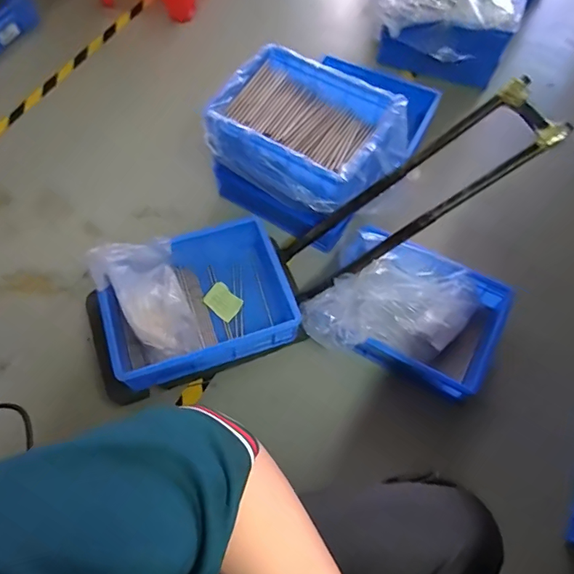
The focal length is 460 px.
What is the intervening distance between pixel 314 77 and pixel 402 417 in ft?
2.823

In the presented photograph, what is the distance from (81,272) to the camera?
1.260 metres

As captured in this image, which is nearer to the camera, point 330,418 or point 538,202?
point 330,418

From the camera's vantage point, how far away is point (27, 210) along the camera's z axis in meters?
1.346

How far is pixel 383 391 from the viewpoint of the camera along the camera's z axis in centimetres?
107.6

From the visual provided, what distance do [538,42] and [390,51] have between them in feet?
2.261

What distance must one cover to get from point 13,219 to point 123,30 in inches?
32.45

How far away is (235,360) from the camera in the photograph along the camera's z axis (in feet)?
3.535

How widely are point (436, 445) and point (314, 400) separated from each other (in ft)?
0.976

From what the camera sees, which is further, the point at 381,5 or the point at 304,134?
the point at 381,5

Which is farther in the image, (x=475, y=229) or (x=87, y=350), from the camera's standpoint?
(x=475, y=229)

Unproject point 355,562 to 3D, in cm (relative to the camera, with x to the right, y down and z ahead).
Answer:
(7.1, 28.7, 47.0)

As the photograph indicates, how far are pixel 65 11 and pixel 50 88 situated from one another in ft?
1.131

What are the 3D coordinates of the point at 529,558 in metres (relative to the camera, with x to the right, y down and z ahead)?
(0.396, 0.446, 0.755)

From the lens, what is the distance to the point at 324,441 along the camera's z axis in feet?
3.556

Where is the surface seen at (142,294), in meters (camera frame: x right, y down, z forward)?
(-0.308, 0.017, 0.960)

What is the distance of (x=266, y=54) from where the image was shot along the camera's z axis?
1.172 metres

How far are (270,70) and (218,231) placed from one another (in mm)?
436

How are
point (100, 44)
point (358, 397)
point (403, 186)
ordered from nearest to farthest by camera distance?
1. point (358, 397)
2. point (403, 186)
3. point (100, 44)

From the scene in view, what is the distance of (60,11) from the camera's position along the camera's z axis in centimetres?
164.7

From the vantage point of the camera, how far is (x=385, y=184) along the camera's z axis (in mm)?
1022

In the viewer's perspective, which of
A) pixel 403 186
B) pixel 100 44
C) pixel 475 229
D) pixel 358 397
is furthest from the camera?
pixel 100 44

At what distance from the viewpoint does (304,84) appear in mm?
1181
